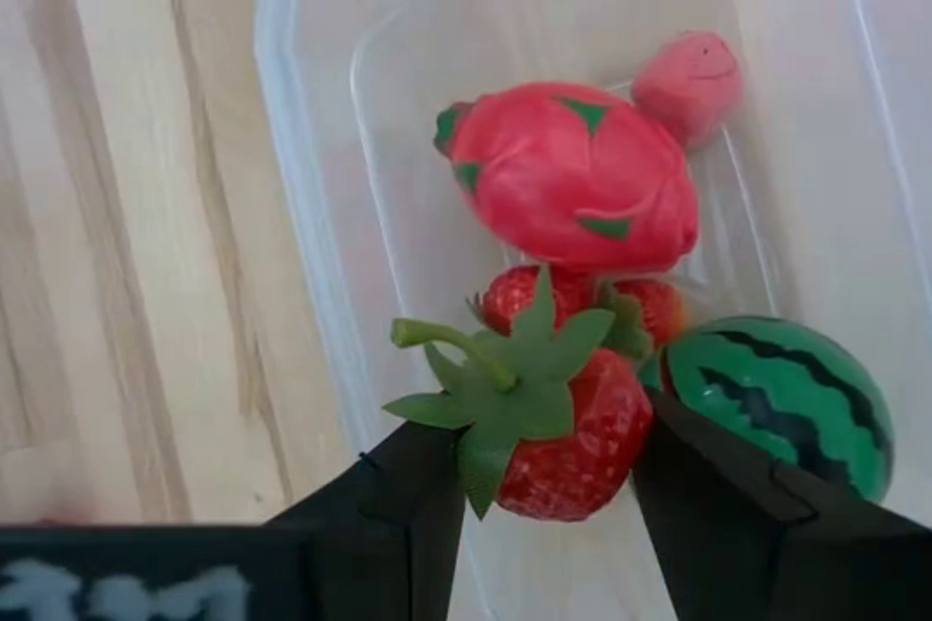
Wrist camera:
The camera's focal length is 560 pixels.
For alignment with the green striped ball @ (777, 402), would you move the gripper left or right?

Right, judging by the image.

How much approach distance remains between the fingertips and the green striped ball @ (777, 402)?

Around 0.7 cm to go.

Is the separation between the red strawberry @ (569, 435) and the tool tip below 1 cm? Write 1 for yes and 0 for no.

0

